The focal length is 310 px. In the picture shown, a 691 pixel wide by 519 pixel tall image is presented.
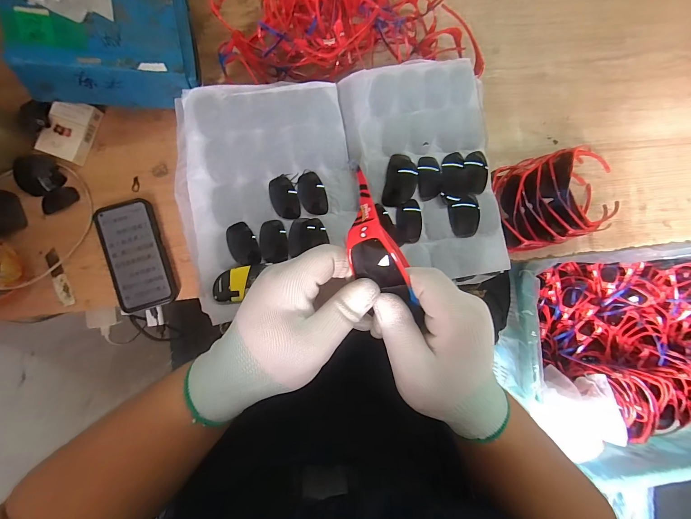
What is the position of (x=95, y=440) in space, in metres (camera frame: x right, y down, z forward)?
(-0.184, 0.133, 0.226)

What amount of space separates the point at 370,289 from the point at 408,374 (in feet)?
0.199

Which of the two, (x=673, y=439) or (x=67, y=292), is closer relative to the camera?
(x=67, y=292)

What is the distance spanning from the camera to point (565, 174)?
0.464 meters

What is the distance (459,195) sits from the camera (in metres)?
0.417

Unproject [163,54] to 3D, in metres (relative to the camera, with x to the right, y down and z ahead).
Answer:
(-0.238, -0.267, 0.400)

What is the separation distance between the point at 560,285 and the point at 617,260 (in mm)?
149

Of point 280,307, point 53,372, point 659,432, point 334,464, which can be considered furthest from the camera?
point 659,432

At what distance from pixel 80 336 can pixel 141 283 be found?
0.385 m

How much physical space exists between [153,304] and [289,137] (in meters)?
0.330

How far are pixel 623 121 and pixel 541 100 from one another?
15.5 centimetres

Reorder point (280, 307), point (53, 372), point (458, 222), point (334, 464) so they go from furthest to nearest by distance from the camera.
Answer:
point (53, 372) > point (458, 222) > point (334, 464) > point (280, 307)

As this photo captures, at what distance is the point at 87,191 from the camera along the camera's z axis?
0.474 metres

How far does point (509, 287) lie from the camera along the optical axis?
608mm

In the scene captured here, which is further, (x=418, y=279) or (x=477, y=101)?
(x=477, y=101)

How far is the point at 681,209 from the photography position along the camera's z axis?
0.564 m

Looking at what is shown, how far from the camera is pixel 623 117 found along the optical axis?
1.813 ft

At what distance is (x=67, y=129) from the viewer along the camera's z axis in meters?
0.457

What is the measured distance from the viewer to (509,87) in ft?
1.782

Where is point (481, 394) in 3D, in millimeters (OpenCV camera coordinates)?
(93, 93, 210)

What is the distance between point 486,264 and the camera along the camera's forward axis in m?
0.405

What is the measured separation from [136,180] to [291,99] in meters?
0.290

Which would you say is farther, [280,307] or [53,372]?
[53,372]
